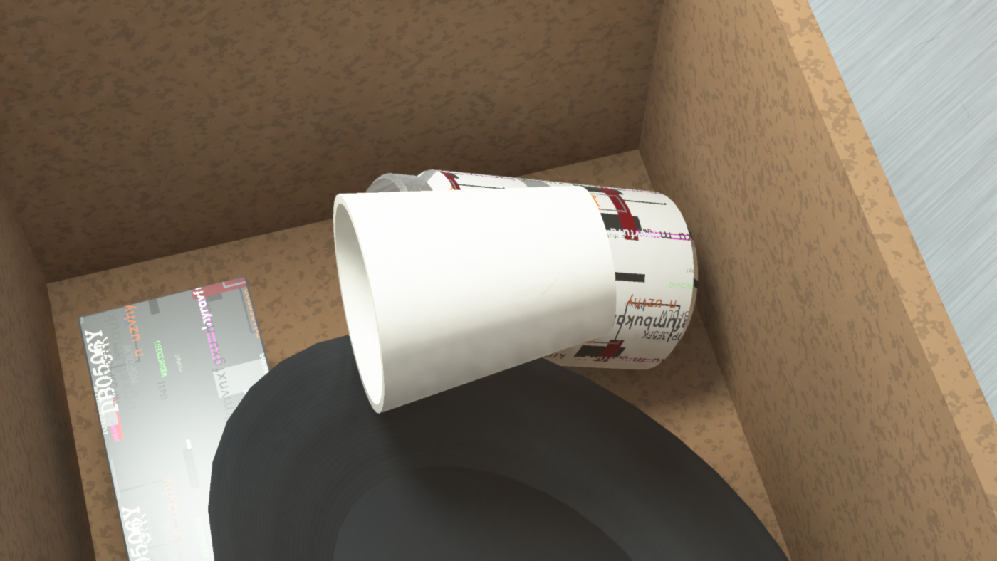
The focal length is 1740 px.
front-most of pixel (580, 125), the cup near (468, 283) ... the cup near (468, 283)
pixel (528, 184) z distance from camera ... 70cm
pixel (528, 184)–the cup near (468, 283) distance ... 16cm
